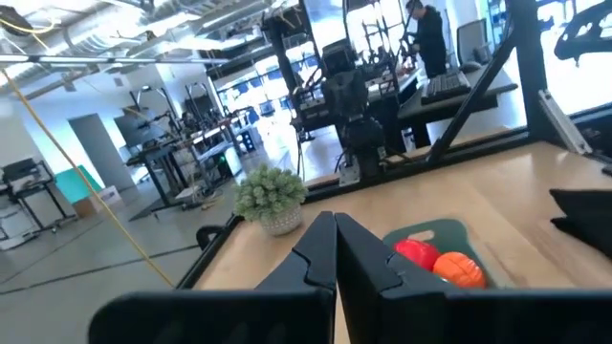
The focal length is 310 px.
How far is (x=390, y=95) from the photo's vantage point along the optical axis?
3.525 feet

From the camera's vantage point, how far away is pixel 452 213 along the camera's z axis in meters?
0.506

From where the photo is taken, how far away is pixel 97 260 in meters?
3.417

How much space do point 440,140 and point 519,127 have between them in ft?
0.647

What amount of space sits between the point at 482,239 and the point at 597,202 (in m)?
0.134

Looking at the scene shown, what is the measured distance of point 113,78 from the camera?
201.57 inches

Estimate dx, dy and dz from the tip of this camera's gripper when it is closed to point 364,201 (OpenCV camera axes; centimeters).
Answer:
(11.1, 3.7, 55.5)

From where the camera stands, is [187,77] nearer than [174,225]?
No

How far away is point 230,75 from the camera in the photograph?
16.201ft

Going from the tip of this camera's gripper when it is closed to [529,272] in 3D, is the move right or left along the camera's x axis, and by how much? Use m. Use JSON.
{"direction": "right", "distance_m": 0.238}

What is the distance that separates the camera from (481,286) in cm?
31.1

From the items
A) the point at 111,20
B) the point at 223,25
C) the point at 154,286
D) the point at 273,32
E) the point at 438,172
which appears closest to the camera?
the point at 438,172

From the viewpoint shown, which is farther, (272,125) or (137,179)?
(137,179)

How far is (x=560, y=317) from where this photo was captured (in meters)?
0.036

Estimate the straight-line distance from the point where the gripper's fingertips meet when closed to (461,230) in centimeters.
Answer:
31.9

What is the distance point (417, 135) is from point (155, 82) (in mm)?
4955

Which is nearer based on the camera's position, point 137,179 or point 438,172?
point 438,172

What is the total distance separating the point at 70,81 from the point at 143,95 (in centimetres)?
119.0

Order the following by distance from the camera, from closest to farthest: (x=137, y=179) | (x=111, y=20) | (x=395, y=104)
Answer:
(x=395, y=104) < (x=111, y=20) < (x=137, y=179)

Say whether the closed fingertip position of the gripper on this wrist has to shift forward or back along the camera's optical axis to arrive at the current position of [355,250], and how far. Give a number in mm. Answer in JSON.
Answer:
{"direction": "back", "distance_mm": 33}

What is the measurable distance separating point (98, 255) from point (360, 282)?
4.345 meters

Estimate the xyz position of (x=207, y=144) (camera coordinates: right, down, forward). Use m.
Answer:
(-1.575, -0.477, 4.851)

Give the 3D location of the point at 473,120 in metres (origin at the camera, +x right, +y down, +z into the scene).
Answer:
(0.484, -0.159, 0.900)

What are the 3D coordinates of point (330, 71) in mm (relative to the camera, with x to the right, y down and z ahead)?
(40, -190, 565)

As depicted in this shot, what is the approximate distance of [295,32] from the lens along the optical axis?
125.4 cm

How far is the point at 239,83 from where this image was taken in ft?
15.952

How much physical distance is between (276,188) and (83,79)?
5.900 meters
